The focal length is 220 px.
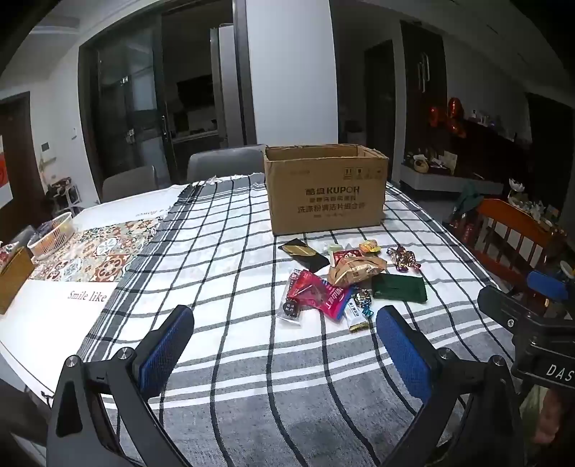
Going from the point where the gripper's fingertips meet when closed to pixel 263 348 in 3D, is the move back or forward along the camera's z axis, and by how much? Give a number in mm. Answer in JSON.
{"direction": "forward", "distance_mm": 109}

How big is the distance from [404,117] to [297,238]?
263.2 cm

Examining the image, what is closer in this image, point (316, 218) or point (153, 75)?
point (316, 218)

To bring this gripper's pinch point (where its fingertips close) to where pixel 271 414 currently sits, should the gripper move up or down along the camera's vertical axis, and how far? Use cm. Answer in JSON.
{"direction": "down", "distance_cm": 13.4}

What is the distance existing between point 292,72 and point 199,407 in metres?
1.69

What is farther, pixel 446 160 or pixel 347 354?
pixel 446 160

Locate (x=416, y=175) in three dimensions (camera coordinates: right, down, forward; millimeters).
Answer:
(1444, -755, 2041)

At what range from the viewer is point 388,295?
28.1 centimetres

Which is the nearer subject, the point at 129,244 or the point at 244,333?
the point at 244,333

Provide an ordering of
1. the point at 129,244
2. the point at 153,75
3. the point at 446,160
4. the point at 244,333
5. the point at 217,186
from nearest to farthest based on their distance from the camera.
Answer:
the point at 244,333
the point at 129,244
the point at 217,186
the point at 153,75
the point at 446,160

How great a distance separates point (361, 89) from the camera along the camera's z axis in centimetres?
288.1

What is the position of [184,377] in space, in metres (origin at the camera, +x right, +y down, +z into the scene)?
(-0.117, 0.155, 0.204)

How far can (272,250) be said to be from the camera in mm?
403

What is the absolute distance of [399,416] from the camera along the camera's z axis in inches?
5.90

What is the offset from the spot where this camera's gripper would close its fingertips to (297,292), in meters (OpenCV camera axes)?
(0.016, 0.028, 0.149)

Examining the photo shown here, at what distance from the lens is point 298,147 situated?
0.48 meters

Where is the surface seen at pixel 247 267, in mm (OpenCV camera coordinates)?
(-63, 38, 368)

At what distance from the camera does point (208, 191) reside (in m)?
0.71

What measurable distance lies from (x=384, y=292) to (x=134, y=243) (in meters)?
0.55

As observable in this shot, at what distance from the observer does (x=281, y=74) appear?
118.3cm

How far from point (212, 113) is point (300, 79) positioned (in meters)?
2.47

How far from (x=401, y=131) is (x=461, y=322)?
276.8cm

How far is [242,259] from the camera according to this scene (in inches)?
15.26

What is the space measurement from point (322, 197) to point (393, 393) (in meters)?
0.34

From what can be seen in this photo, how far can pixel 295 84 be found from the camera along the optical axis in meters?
1.24

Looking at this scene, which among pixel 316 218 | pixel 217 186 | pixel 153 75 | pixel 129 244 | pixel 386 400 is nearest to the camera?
pixel 386 400

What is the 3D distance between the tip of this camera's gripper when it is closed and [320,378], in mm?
136
